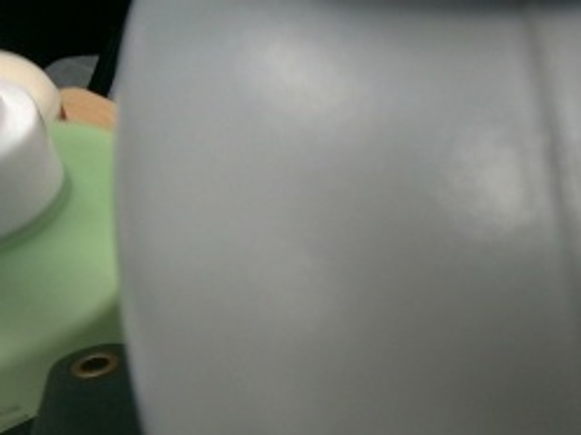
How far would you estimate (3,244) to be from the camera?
4.71 inches

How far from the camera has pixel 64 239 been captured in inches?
4.17

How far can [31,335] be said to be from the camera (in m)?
0.106

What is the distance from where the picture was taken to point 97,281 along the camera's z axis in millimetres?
92

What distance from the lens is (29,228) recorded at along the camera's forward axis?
4.80 inches
